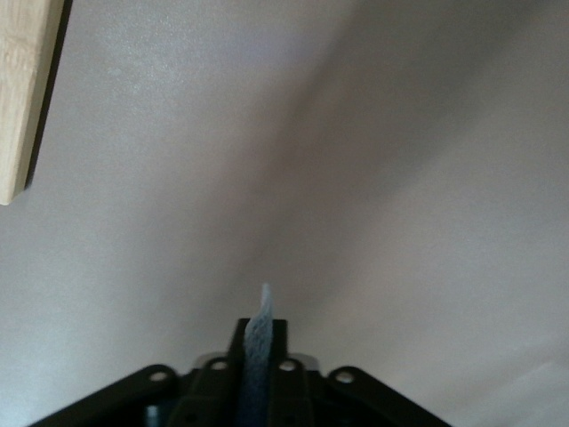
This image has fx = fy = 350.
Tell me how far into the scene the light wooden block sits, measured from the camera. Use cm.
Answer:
about 17.1 cm
